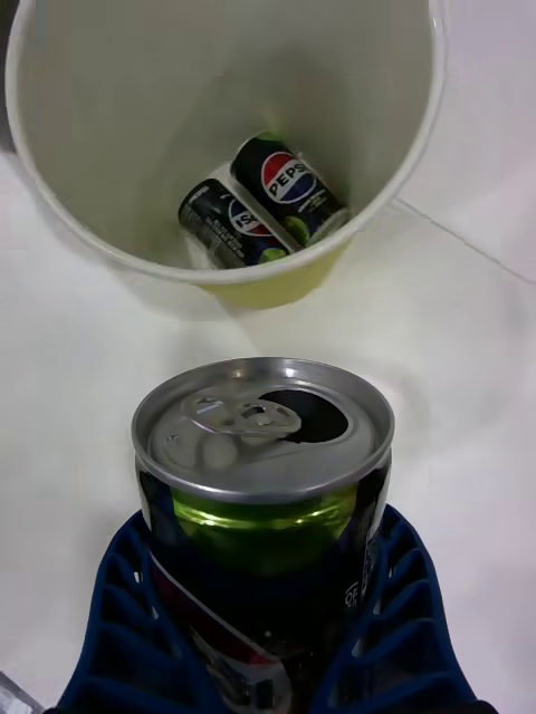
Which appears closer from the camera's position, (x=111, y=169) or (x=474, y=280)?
(x=111, y=169)

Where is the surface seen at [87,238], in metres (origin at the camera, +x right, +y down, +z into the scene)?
(-0.080, -0.056, 0.199)

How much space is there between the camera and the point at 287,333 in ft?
1.371

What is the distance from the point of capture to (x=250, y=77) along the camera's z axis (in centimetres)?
34.2

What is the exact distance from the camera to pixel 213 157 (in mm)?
409

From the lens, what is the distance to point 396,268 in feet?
1.349

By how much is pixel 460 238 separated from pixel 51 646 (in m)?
0.539

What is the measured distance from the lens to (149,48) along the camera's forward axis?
11.47 inches

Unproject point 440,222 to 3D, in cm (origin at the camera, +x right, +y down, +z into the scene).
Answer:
(16.6, -13.0, 41.0)

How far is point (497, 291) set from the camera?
40.1cm

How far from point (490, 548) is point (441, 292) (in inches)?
9.22

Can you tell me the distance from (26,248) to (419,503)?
46.1cm

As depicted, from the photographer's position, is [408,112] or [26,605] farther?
[26,605]

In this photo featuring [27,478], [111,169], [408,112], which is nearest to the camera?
[408,112]

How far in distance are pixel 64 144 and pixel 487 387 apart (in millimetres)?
381

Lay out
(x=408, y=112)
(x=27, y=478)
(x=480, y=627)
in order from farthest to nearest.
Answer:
(x=27, y=478)
(x=480, y=627)
(x=408, y=112)

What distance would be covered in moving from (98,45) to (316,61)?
0.145 metres

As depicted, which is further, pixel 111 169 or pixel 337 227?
pixel 337 227

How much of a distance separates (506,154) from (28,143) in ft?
1.328

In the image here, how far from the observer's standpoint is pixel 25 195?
45.5 centimetres

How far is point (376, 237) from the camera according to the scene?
1.361ft

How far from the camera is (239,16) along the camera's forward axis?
29.2 cm

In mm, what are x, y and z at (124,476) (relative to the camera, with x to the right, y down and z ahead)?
(-133, 112, 420)
